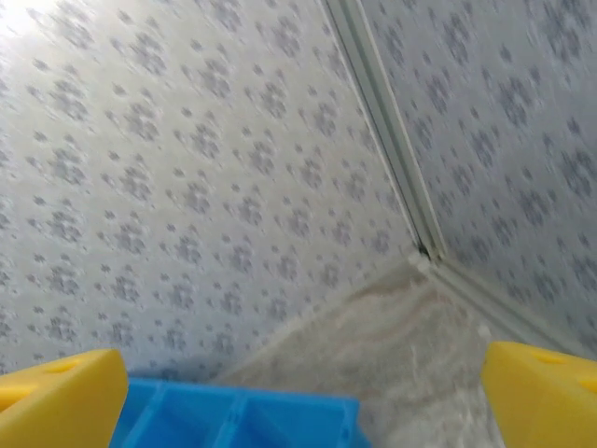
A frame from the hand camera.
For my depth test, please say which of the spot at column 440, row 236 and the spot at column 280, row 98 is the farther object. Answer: spot at column 440, row 236
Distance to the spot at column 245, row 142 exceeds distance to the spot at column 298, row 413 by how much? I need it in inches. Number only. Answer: 5.1
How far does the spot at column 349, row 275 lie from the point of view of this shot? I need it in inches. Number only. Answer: 27.3
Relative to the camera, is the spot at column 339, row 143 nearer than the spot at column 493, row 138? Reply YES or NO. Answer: NO
